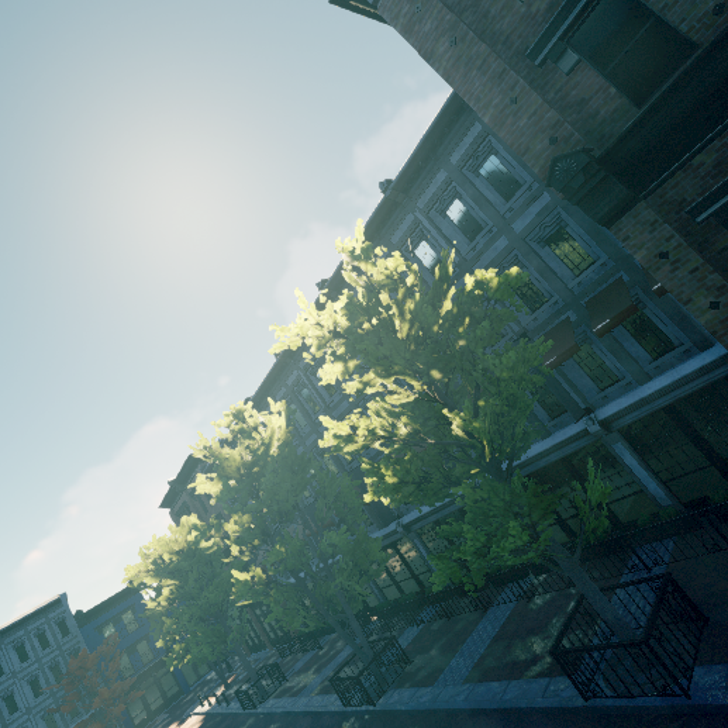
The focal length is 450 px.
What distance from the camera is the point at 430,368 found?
9.22 metres

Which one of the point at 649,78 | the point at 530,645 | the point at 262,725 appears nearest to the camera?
the point at 649,78

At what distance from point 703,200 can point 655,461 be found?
820 centimetres

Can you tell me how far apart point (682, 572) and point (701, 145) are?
9328 mm

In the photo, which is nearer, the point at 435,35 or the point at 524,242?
the point at 435,35

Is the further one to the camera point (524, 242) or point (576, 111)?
point (524, 242)

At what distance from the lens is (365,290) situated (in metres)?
8.58

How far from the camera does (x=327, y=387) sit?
71.1 feet

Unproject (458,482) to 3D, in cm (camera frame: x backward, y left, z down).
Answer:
(-1074, -217, 280)

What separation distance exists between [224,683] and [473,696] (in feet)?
86.8

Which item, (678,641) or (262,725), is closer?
(678,641)

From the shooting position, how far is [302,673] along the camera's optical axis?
22627mm

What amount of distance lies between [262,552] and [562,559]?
83.8 feet

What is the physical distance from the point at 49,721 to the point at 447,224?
156ft

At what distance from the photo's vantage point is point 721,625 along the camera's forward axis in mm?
8853

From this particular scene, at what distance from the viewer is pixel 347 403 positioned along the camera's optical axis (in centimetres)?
2088

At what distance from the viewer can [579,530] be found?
15385 millimetres

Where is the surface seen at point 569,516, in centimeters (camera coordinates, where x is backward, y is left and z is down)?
(-1544, -676, 508)

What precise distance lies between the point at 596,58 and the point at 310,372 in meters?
16.2

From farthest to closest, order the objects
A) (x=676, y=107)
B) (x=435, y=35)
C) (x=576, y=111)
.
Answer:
(x=435, y=35), (x=576, y=111), (x=676, y=107)

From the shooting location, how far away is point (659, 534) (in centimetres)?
1309

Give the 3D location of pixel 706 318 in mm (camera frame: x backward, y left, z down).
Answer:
(-8171, -5761, -750)

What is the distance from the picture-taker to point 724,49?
7.01m
